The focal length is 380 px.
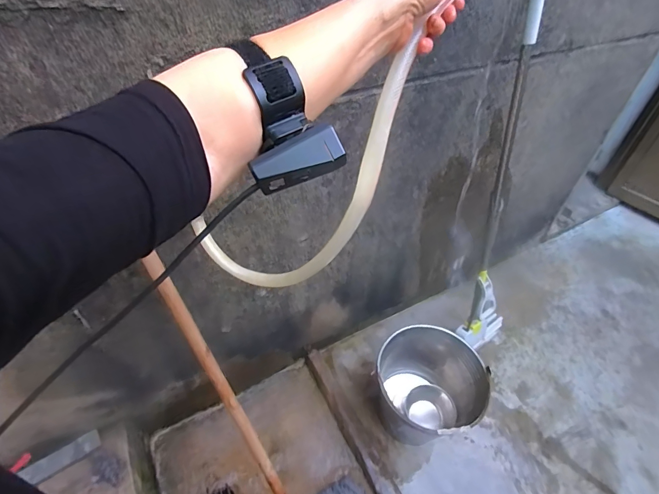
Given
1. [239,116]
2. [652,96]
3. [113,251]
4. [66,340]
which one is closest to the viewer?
[113,251]

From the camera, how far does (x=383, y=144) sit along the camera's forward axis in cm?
39.1

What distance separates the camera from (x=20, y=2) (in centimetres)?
44.4

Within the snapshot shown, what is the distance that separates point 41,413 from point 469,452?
120.9 cm

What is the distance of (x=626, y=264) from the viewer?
177.4cm

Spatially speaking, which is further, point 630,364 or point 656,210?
point 656,210

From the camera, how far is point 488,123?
1040 mm

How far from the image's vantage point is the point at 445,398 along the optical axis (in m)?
1.172

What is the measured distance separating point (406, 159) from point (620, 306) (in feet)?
4.318

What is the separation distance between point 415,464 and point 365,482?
238mm

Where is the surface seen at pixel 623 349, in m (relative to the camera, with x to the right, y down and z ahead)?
(1.145, 0.399, 1.474)

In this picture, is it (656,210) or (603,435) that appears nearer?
(603,435)

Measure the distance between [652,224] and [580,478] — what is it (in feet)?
4.524

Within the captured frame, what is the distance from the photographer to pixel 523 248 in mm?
1793

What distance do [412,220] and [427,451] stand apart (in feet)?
2.545

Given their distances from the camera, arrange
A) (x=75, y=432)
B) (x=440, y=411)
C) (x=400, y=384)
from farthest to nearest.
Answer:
(x=400, y=384) → (x=440, y=411) → (x=75, y=432)

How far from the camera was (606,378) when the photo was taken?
1.403m

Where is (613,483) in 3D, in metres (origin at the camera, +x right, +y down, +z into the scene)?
(0.883, 0.736, 1.178)

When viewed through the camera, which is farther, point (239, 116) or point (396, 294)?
point (396, 294)

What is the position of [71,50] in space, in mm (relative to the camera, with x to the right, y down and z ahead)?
(-336, -256, 494)

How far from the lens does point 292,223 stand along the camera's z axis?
0.914 m

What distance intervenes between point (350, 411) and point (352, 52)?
3.819 ft

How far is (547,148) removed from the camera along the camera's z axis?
1.292 meters
